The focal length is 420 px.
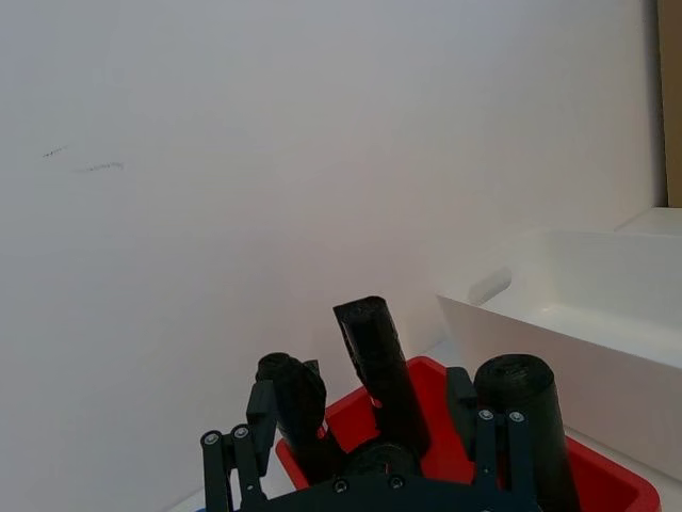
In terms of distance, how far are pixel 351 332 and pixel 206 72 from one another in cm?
29.1

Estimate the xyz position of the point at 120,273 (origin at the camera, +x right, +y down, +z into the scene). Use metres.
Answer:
(-0.213, 0.023, 0.400)

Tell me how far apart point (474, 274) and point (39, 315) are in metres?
0.46

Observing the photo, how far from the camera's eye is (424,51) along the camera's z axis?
1.727 feet

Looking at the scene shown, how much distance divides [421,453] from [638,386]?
0.652 ft

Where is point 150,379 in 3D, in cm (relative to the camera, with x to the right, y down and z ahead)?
(-19.4, 13.1, 42.2)

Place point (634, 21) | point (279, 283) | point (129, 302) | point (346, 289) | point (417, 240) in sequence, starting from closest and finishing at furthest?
point (129, 302) < point (279, 283) < point (346, 289) < point (417, 240) < point (634, 21)

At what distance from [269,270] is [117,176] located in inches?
6.92

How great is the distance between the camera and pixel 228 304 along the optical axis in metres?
0.45

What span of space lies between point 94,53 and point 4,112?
0.290 feet

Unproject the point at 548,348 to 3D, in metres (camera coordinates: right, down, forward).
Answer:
(0.174, 0.084, 0.354)

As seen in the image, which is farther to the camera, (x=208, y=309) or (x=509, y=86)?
(x=509, y=86)

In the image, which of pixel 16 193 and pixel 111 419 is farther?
pixel 111 419

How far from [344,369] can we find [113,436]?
0.851 ft

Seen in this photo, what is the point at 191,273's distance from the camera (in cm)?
42.9

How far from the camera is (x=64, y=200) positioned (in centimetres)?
37.3

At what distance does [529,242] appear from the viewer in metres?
0.55

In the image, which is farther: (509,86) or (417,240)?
(509,86)

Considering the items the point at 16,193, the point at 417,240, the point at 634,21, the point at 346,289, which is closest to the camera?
the point at 16,193

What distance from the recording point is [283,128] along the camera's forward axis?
1.502 ft

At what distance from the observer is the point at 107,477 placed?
412 mm

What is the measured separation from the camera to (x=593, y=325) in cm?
51.4

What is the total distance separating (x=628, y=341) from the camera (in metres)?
0.47
